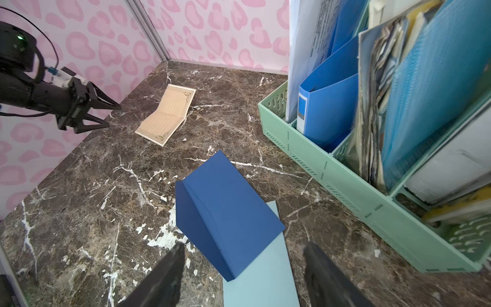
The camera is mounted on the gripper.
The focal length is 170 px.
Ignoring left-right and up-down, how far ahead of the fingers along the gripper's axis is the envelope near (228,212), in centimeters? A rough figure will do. 19
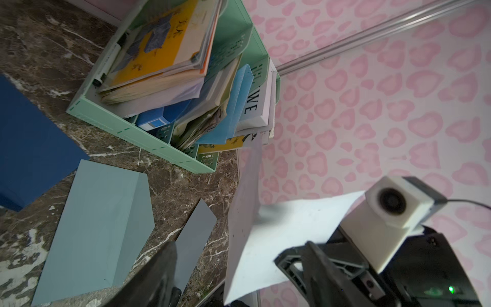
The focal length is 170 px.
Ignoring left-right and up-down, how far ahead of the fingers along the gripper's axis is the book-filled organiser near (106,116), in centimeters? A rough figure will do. 24
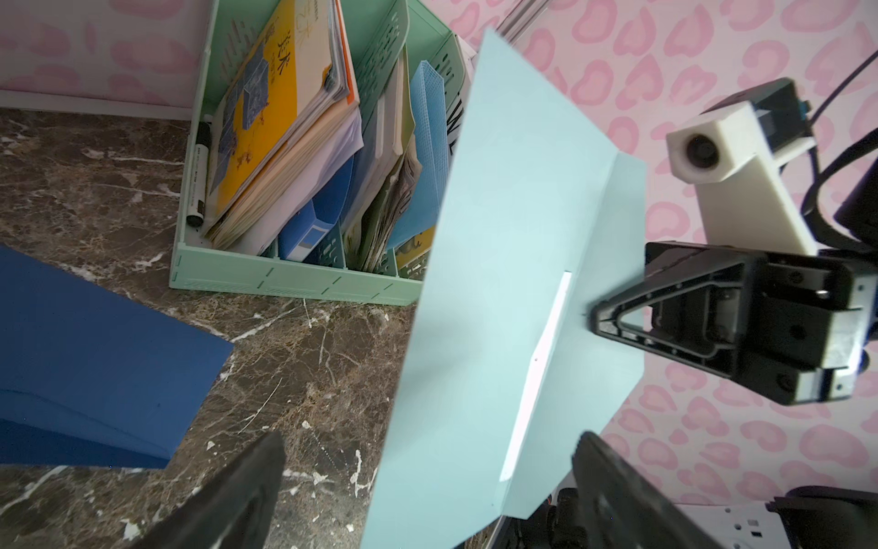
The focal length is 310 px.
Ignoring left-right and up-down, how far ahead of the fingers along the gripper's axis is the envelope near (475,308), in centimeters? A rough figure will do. 4
